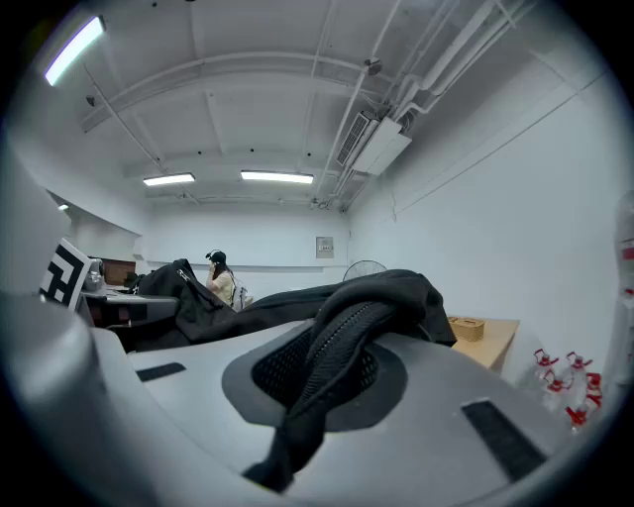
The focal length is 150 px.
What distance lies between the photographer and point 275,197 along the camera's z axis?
11.390 ft

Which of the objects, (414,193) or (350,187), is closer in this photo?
(414,193)

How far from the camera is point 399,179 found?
2.116m

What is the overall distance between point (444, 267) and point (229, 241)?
427.8 cm

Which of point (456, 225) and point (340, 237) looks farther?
point (340, 237)

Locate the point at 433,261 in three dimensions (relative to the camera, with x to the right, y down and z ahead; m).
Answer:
(1.403, 0.168, 1.579)

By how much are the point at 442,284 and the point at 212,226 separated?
4.802 meters

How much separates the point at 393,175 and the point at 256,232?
331.1 centimetres

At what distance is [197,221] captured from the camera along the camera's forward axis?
3370mm

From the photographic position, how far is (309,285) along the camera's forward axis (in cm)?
376.5

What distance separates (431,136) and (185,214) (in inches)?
218.97

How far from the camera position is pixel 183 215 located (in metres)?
3.305

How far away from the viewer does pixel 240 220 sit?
3618 millimetres

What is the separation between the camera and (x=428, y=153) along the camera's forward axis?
1516mm

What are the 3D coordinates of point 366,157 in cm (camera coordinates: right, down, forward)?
(70.5, -136.2, 200.4)

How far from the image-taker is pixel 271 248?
12.059ft

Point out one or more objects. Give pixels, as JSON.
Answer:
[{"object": "mesh strap", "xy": [332, 365]}, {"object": "bag", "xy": [248, 312]}]
